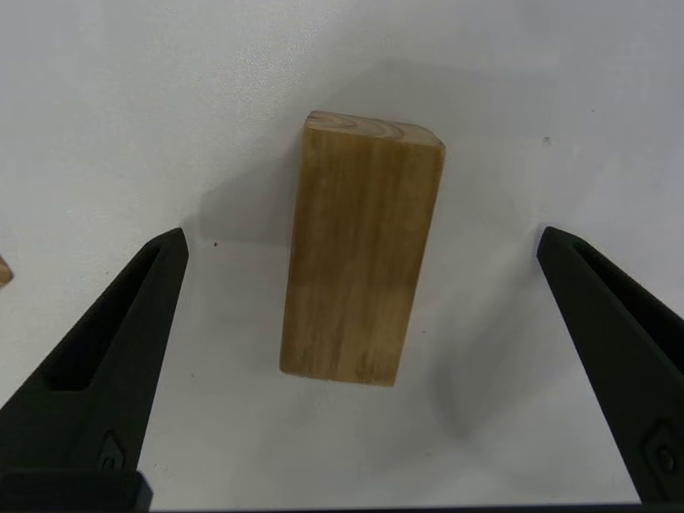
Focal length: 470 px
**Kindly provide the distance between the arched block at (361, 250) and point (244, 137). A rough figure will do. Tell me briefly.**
Best guess: 0.05 metres.

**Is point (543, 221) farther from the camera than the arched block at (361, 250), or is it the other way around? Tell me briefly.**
Point (543, 221), I'd say.

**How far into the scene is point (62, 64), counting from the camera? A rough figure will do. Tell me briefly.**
Around 0.11 metres.

